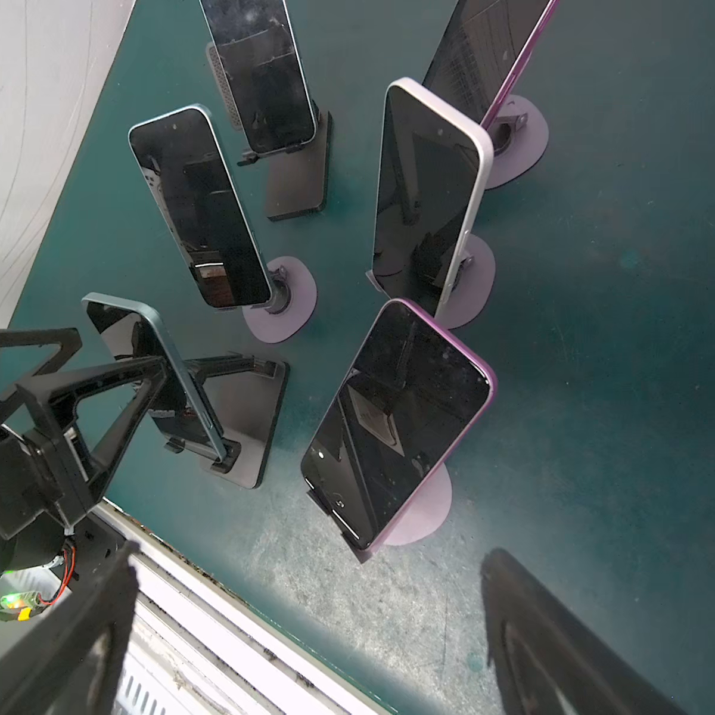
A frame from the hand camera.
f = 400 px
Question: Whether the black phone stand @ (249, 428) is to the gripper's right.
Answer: no

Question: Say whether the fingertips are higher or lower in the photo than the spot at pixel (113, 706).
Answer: higher

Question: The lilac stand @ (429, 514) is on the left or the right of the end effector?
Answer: right

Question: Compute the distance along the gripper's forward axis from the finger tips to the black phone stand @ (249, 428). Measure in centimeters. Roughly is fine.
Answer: 25 cm

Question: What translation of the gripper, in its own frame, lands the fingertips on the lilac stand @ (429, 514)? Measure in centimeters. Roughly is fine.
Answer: right 9 cm, down 15 cm and forward 15 cm

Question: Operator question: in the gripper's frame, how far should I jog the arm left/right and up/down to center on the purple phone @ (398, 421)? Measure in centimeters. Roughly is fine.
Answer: right 5 cm and down 5 cm

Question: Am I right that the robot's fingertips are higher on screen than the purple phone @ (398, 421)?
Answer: no

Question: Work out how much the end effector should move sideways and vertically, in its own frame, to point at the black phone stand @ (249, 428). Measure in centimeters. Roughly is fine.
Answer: left 5 cm and down 15 cm

